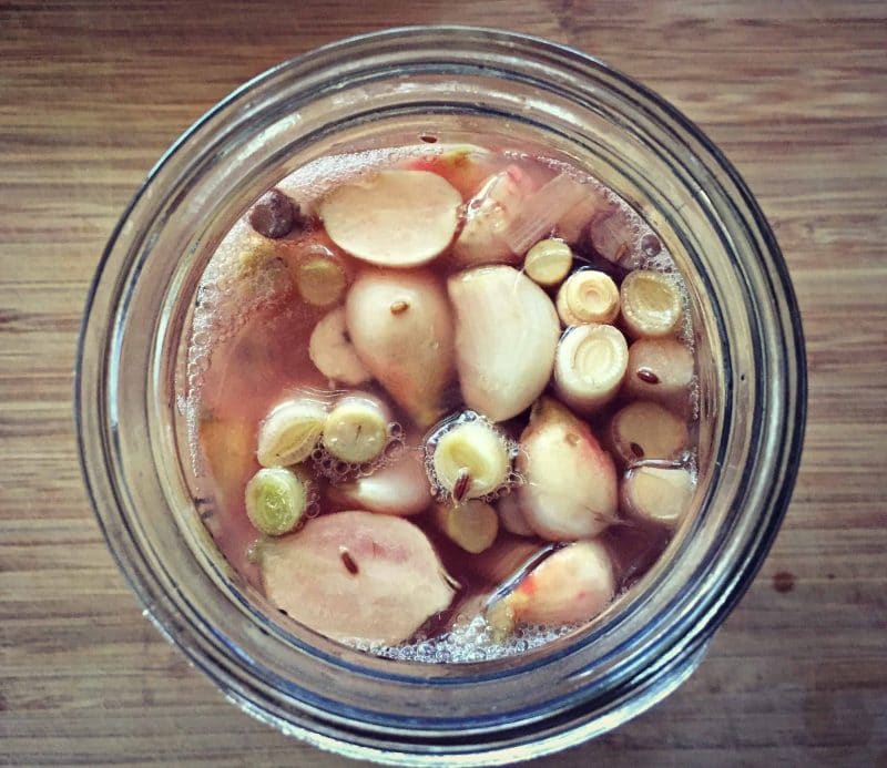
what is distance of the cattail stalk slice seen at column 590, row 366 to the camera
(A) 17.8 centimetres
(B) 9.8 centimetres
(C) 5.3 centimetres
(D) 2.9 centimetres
A
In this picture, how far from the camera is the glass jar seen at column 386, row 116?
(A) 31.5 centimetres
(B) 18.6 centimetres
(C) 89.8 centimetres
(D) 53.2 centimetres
B
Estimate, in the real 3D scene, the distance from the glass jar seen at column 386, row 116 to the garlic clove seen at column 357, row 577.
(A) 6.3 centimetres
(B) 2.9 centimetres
A
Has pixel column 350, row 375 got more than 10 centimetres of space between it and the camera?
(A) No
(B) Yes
B
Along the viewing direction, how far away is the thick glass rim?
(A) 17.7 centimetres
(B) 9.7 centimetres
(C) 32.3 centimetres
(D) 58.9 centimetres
A
